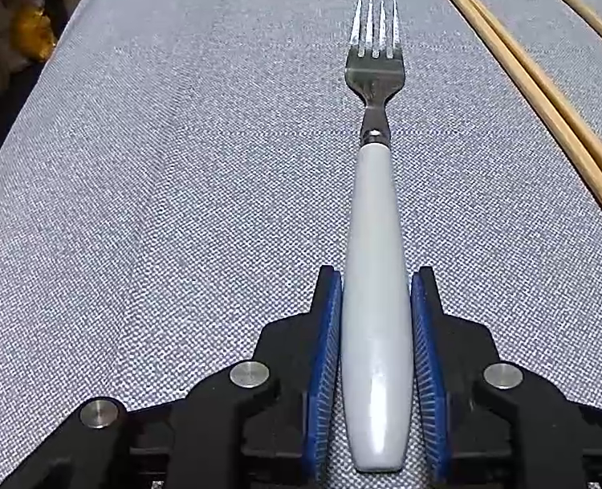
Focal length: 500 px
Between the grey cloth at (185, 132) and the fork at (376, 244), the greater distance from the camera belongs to the grey cloth.
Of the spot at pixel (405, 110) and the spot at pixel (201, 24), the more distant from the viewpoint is the spot at pixel (201, 24).
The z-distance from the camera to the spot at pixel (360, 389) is 11 centimeters.
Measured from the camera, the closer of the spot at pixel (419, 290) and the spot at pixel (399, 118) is the spot at pixel (419, 290).
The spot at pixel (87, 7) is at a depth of 26 centimeters.
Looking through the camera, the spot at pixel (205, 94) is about 19 centimeters away.
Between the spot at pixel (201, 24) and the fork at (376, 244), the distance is 16 centimeters.
